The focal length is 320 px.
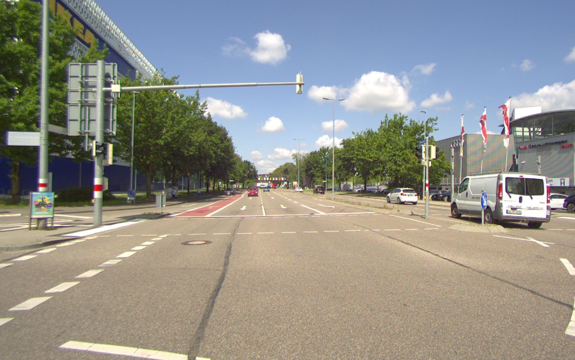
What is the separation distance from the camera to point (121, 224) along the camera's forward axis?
45.9 ft

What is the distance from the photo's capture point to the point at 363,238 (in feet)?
31.3

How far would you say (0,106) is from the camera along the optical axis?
20223mm

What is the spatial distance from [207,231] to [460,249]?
8.19 meters

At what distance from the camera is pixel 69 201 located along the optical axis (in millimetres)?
29558

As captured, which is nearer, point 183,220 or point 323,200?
point 183,220

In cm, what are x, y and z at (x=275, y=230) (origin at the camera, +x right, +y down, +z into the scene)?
(-43, 174, 1140)

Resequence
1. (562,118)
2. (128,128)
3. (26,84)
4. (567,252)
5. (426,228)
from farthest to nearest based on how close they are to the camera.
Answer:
(562,118), (128,128), (26,84), (426,228), (567,252)

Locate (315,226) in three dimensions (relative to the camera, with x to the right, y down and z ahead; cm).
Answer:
(106, 172, 1215)

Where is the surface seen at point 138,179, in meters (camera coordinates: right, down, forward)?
(-32.58, -0.13, 70.67)

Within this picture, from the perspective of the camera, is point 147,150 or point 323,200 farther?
point 147,150

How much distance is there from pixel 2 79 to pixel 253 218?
22813mm

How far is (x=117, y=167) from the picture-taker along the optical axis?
2397 inches

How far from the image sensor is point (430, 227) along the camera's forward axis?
1147 centimetres

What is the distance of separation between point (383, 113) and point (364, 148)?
259 inches

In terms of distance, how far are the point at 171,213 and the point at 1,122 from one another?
12.4 m

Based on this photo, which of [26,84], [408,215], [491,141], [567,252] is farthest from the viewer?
[491,141]

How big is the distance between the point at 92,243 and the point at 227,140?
57040 mm

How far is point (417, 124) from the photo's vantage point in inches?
1786

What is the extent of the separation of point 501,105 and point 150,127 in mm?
33330

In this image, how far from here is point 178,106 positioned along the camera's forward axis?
39.1 meters

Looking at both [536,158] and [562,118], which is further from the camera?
[562,118]

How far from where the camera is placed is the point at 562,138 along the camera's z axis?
1562 inches
